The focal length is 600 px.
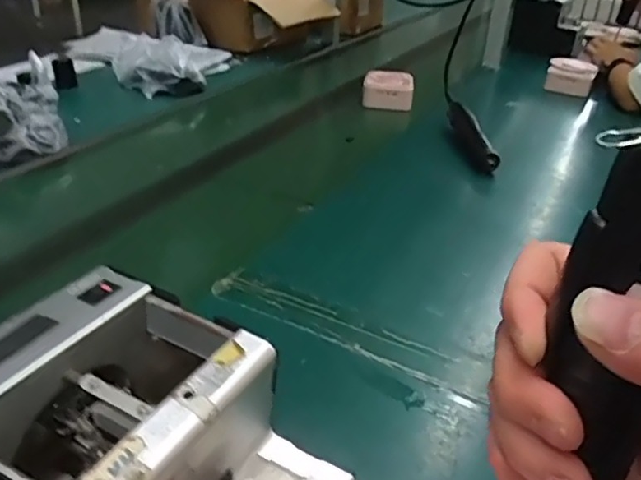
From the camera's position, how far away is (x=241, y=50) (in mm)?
1453

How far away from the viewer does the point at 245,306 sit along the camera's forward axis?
0.569 meters

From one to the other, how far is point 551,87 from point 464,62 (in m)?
0.232

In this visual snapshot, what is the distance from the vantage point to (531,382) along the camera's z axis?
0.196 metres

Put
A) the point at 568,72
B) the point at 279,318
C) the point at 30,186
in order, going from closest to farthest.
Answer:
the point at 279,318 < the point at 30,186 < the point at 568,72

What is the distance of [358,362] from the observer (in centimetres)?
51.4

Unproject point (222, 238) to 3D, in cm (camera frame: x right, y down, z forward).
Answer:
(-23.1, -0.3, 141.1)

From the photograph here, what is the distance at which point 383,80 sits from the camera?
116.6 centimetres

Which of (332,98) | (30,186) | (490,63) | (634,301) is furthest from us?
(332,98)

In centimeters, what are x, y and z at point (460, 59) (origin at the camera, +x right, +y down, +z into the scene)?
(34.2, -44.1, 144.5)

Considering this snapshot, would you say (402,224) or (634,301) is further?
(402,224)

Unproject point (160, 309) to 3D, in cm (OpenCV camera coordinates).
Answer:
(-8.9, 3.9, 33.5)

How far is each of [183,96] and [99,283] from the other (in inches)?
34.87

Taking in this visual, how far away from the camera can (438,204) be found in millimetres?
1043

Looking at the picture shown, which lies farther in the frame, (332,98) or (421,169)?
(332,98)

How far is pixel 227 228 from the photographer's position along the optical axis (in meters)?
1.403

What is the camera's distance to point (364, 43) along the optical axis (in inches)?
70.04

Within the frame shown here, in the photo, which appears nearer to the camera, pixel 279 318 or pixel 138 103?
pixel 279 318

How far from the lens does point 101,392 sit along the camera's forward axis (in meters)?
0.291

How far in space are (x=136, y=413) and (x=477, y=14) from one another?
139.4 cm

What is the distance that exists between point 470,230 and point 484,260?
0.065 metres

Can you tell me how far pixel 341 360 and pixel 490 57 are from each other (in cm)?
118.1

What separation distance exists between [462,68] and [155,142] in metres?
0.795
